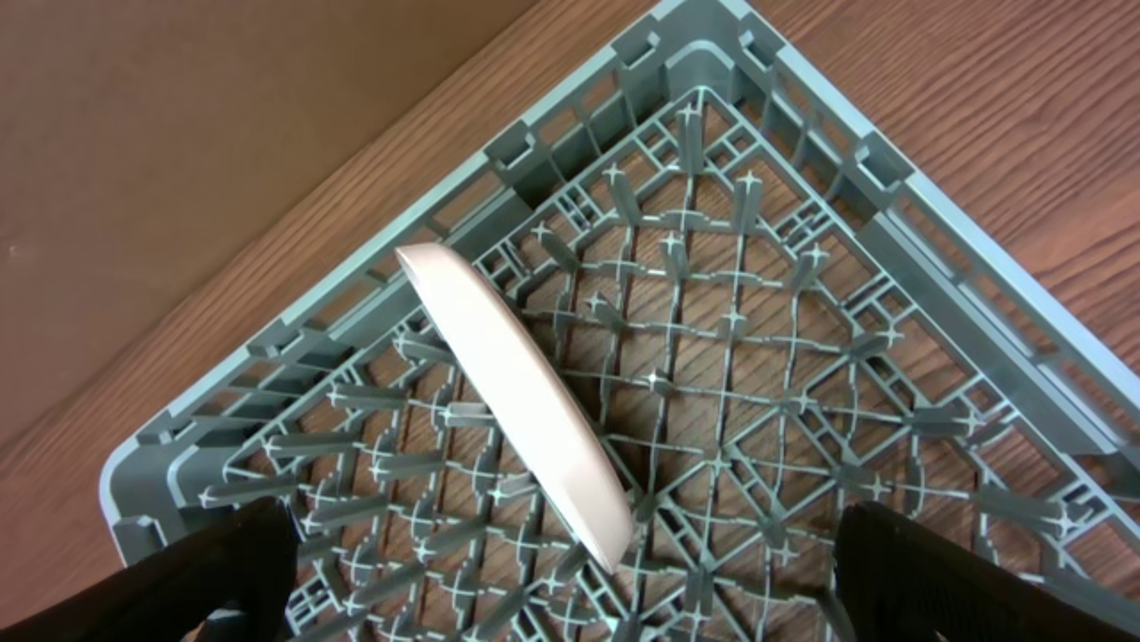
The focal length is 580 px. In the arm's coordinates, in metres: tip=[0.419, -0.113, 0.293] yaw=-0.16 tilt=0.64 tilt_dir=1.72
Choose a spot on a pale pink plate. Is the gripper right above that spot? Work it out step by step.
Pale pink plate: pixel (517, 402)
Where the gripper would land: (664, 450)
Error right in the image ≈ -0.039 m
Error up in the image ≈ 0.024 m
Image right, in the arm's axes = (cos(yaw), sin(yaw)) = (cos(-0.16), sin(-0.16)) = (0.987, -0.159)
Image up, in the arm's axes = (-sin(yaw), cos(yaw)) = (0.159, 0.987)
Move = error right * image right + error up * image up = -0.039 * (0.987, -0.159) + 0.024 * (0.159, 0.987) = (-0.035, 0.030) m
Goal = tip + move = (0.419, -0.113) + (-0.035, 0.030) = (0.384, -0.083) m
Distance to move = sqrt((-0.035)^2 + 0.030^2) = 0.046 m
Lined up (within 0.02 m)? 0.046 >= 0.02, so no
